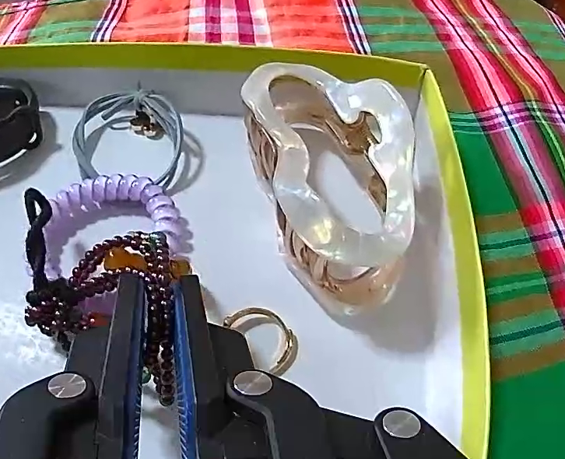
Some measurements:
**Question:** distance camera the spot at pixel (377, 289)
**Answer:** Its depth is about 13.6 centimeters.

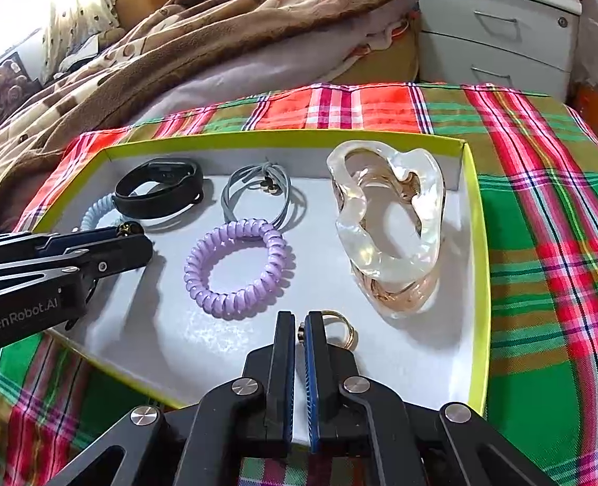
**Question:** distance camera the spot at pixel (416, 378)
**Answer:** Its depth is about 11.3 centimeters.

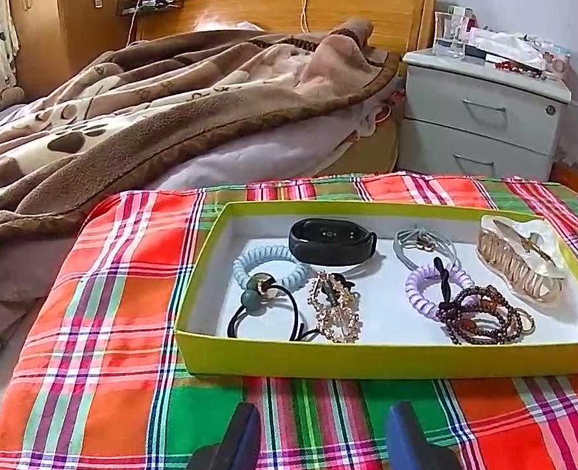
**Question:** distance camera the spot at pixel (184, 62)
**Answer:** Its depth is about 121.0 centimeters.

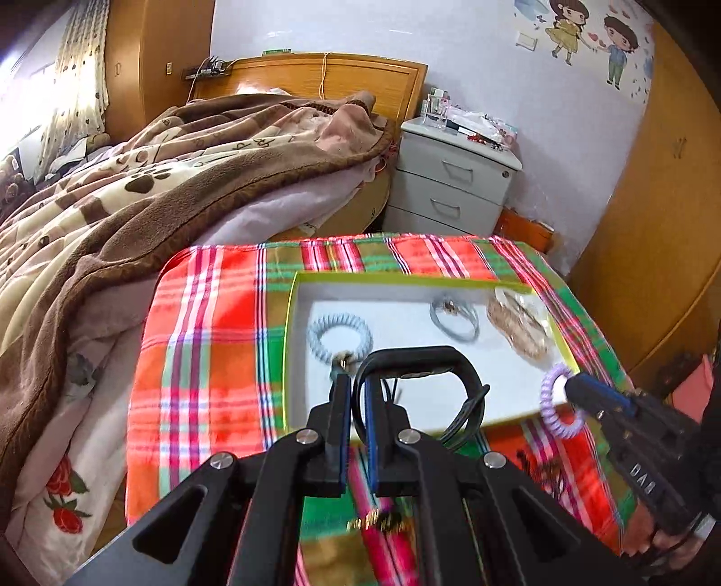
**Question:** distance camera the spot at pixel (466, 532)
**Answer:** Its depth is about 4.1 centimeters.

